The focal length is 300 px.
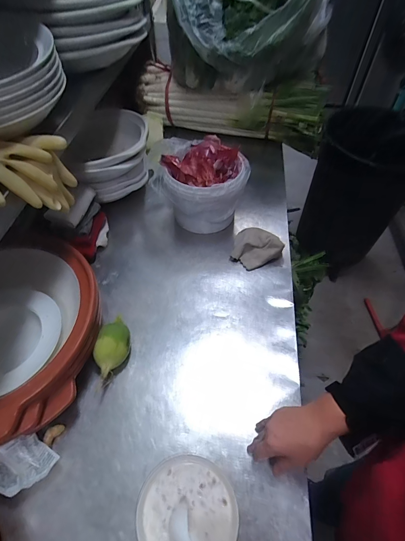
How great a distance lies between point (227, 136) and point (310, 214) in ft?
1.889

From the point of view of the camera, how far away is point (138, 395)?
0.579 metres

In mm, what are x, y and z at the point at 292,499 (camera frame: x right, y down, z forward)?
(140, 356, 467)

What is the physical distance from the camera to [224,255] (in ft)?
2.570

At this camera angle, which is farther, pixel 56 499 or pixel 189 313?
pixel 189 313

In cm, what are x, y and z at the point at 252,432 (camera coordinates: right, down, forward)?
(8.9, 29.0, 53.7)

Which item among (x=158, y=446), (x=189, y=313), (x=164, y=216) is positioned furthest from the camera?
(x=164, y=216)

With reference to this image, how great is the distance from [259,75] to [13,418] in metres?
1.034

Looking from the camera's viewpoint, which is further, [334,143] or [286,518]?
[334,143]

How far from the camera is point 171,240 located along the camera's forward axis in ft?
2.664

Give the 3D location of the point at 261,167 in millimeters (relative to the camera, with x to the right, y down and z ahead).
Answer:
(219, -377, 1105)

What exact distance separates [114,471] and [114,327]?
244mm

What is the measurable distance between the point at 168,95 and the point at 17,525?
3.828ft

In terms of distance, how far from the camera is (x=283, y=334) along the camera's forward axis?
0.641 m

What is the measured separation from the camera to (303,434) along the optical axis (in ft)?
1.373

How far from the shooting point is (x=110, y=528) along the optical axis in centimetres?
45.8

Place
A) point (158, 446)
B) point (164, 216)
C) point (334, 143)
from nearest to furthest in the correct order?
point (158, 446) < point (164, 216) < point (334, 143)

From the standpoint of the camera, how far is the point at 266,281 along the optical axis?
72.6 cm

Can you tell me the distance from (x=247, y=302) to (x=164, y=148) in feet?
1.450

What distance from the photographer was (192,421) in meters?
0.554

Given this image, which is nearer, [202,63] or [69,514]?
[69,514]

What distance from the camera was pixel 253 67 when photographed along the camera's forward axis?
0.842 m

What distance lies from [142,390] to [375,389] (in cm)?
40.3
